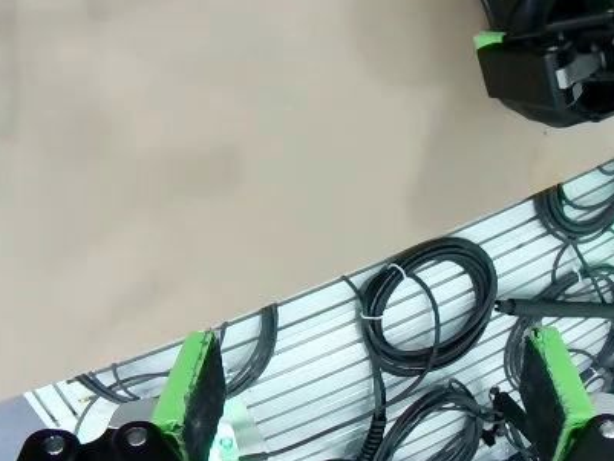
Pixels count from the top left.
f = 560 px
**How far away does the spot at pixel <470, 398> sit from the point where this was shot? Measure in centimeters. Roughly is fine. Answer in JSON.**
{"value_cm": 72}

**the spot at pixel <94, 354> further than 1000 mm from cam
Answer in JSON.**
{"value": false}

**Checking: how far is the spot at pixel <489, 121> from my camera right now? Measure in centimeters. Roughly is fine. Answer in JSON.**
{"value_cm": 42}

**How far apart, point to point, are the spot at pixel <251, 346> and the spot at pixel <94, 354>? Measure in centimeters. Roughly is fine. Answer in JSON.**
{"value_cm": 23}

